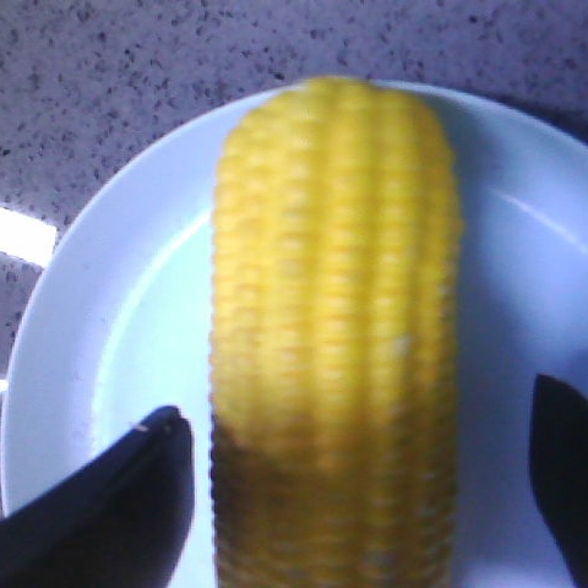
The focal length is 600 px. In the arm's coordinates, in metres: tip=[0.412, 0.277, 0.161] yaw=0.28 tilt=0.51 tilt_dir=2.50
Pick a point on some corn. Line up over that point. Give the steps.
Corn: pixel (337, 221)
Going straight down, the gripper lands at: (369, 445)
Error right in the picture ≈ 0.000 m
Error up in the picture ≈ 0.042 m
Picture right, in the arm's axes = (cos(yaw), sin(yaw)) = (cos(0.28), sin(0.28)) = (0.961, 0.276)
Picture up, in the arm's axes = (-sin(yaw), cos(yaw)) = (-0.276, 0.961)
Move = error right × picture right + error up × picture up = 0.000 × (0.961, 0.276) + 0.042 × (-0.276, 0.961) = (-0.012, 0.040) m
Goal = tip + move = (0.412, 0.277) + (-0.012, 0.040) = (0.400, 0.317) m
Distance to move = √((-0.012)² + 0.040²) = 0.042 m
Lined up before the move (within 0.02 m)? 0.042 ≥ 0.02, so no
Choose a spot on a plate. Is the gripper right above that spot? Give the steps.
Plate: pixel (587, 288)
Going straight down, the gripper lands at: (369, 445)
Error right in the picture ≈ 0.041 m
Error up in the picture ≈ 0.030 m
Picture right, in the arm's axes = (cos(yaw), sin(yaw)) = (cos(0.28), sin(0.28)) = (0.961, 0.276)
Picture up, in the arm's axes = (-sin(yaw), cos(yaw)) = (-0.276, 0.961)
Move = error right × picture right + error up × picture up = 0.041 × (0.961, 0.276) + 0.030 × (-0.276, 0.961) = (0.031, 0.040) m
Goal = tip + move = (0.412, 0.277) + (0.031, 0.040) = (0.443, 0.317) m
Distance to move = √(0.031² + 0.040²) = 0.051 m
Lined up (within 0.02 m)? 0.051 ≥ 0.02, so no
